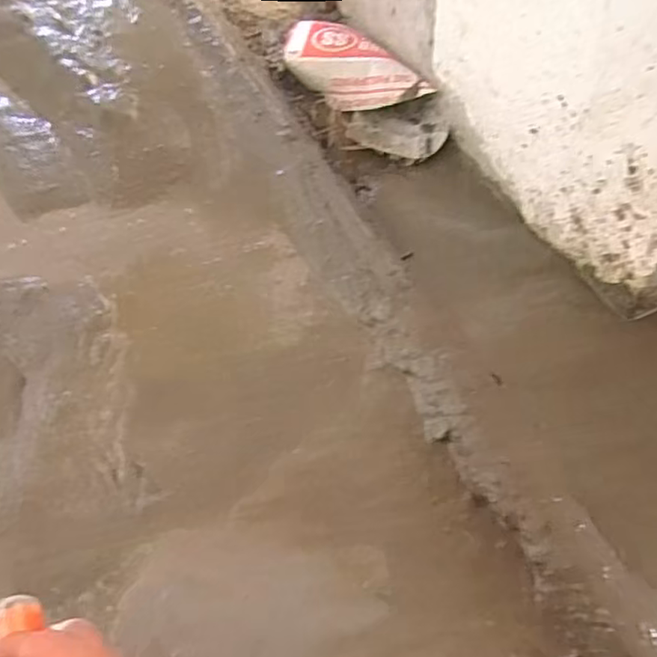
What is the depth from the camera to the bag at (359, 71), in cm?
90.3
